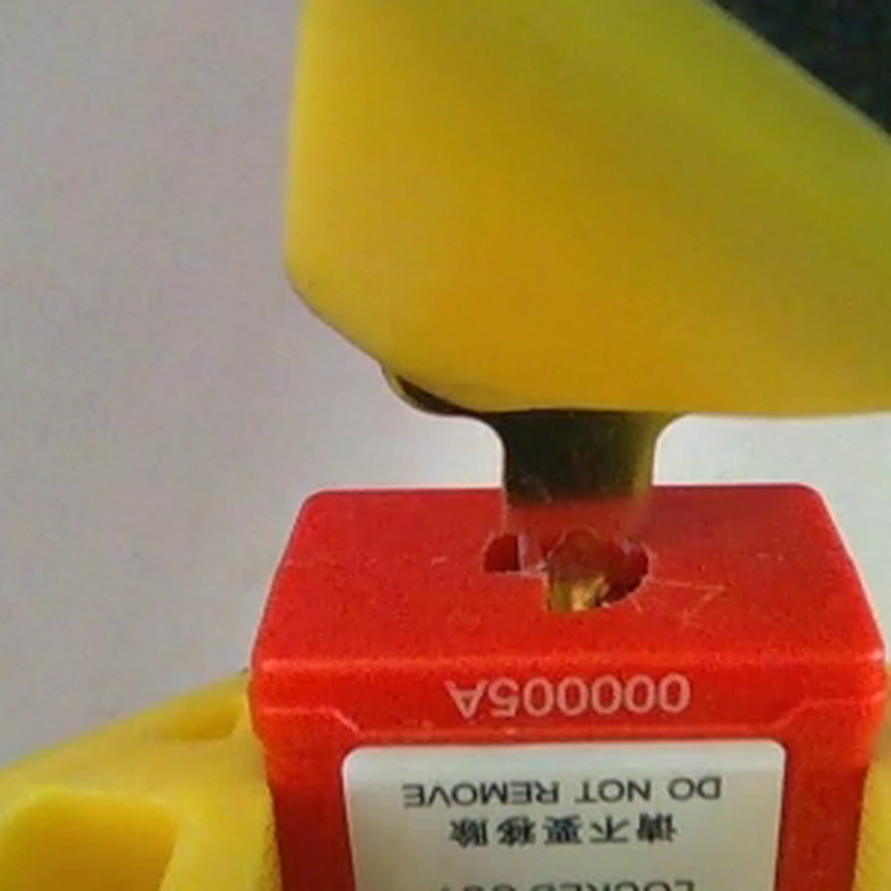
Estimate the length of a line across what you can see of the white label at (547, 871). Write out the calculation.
Real span ≈ 2.5 cm
Endpoints: (356, 871), (774, 871)
Span in the image = 774 − 356 = 418 px
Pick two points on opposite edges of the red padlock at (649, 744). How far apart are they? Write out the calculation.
Real span ≈ 3.6 cm
Endpoints: (261, 744), (871, 744)
Span in the image = 871 − 261 = 610 px
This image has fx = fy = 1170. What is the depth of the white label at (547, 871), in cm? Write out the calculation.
Depth = focal length × real span ÷ span in the image = 1170 × 2.5 ÷ 418 = 7.0 cm
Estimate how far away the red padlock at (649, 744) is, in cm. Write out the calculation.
Depth = focal length × real span ÷ span in the image = 1170 × 3.6 ÷ 610 = 6.9 cm
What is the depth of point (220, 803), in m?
0.069
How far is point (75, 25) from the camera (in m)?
0.226
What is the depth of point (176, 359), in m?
0.206
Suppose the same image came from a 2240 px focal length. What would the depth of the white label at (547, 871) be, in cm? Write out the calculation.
Depth = focal length × real span ÷ span in the image = 2240 × 2.5 ÷ 418 = 13.4 cm
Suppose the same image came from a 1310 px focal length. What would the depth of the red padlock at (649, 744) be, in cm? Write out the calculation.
Depth = focal length × real span ÷ span in the image = 1310 × 3.6 ÷ 610 = 7.7 cm
